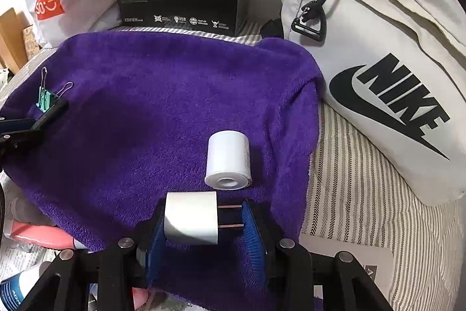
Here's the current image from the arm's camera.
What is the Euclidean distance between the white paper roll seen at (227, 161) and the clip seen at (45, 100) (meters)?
0.222 metres
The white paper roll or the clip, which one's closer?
The white paper roll
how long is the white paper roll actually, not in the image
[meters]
0.039 metres
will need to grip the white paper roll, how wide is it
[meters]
0.027 metres
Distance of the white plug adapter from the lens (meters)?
0.097 metres
